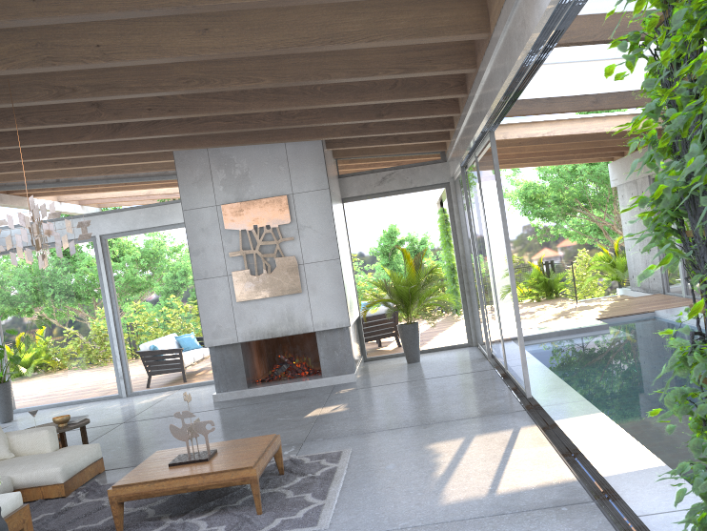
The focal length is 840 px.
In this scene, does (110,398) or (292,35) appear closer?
(292,35)

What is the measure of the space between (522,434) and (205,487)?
2.71 meters

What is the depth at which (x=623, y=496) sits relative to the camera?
16.4 ft

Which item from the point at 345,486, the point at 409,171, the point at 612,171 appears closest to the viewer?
the point at 345,486

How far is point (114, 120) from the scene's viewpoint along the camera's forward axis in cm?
879

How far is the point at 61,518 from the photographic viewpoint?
6.60 m

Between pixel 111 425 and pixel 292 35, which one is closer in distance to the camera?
pixel 292 35

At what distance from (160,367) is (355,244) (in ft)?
12.5

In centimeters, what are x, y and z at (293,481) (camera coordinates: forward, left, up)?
(657, 47, -169)

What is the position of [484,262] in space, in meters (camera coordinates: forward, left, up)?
(11.22, -1.75, 0.04)

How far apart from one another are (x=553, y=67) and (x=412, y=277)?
12.3ft

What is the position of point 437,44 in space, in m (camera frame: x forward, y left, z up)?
(7.40, -0.73, 1.91)

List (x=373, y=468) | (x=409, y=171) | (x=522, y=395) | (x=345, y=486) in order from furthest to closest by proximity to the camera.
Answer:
1. (x=409, y=171)
2. (x=522, y=395)
3. (x=373, y=468)
4. (x=345, y=486)

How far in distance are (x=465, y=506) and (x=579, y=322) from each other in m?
9.71

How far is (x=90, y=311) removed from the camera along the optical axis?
14056 millimetres

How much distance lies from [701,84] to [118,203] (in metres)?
12.8

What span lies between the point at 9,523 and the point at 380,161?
9480 mm

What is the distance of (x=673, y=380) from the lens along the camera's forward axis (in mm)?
8550

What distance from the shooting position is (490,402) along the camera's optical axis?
28.2 ft

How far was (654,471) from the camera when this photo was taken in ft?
17.7

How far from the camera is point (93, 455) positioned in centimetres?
797

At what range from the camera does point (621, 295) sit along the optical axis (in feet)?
67.6

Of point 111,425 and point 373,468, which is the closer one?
point 373,468
